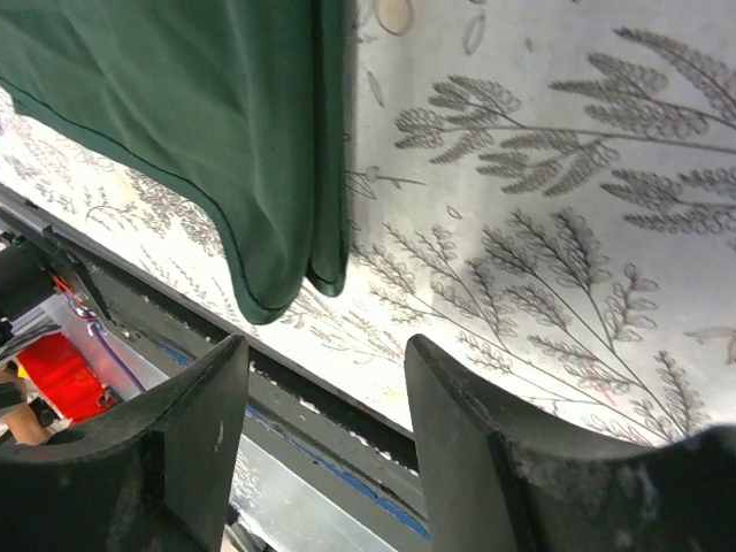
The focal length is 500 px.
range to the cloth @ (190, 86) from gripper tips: 88 mm
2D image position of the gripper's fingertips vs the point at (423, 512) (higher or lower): higher
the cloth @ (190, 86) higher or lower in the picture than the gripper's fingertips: higher
